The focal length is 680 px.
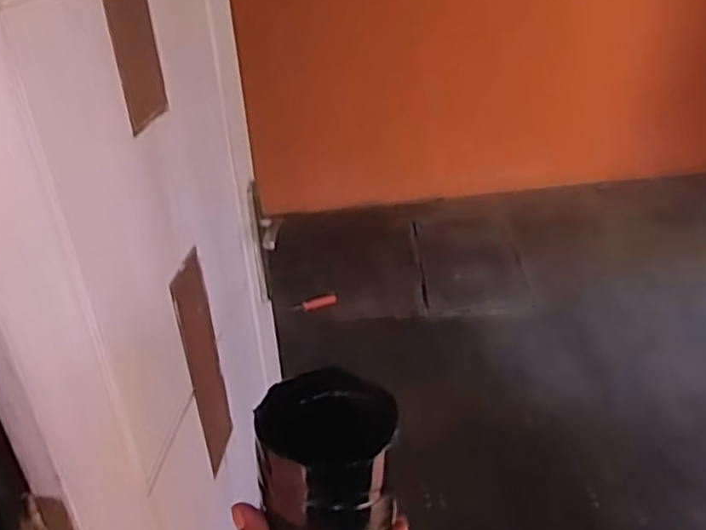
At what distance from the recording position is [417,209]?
9.679 ft

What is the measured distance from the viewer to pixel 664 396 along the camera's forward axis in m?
1.99

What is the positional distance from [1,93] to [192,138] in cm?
40.8

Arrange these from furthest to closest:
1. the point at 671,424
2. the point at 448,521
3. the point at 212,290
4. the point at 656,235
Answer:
the point at 656,235 → the point at 671,424 → the point at 448,521 → the point at 212,290

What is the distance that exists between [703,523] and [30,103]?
5.492 ft

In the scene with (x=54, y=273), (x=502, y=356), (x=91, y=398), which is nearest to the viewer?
(x=54, y=273)

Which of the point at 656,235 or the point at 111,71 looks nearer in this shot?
the point at 111,71

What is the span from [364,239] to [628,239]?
3.368 feet

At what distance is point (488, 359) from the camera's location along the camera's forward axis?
2.11m

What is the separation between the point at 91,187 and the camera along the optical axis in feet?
2.25

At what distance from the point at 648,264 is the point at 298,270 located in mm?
1313

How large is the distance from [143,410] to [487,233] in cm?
223.2

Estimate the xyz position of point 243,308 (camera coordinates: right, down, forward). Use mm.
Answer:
(-191, 75, 1194)

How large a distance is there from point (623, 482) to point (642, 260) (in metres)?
0.99

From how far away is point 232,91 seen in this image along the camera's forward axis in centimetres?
110.2

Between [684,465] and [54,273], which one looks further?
[684,465]

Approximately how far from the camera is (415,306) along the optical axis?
8.239 ft

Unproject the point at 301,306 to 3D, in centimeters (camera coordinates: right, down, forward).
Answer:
(-19.4, 15.6, 258.9)

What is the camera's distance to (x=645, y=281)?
2.40 m

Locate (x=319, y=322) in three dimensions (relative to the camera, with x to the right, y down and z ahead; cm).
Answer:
(-12.4, 21.4, 254.5)

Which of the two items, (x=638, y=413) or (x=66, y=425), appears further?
(x=638, y=413)

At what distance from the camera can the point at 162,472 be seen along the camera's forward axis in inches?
33.32

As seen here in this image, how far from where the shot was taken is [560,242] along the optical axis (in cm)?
270.1
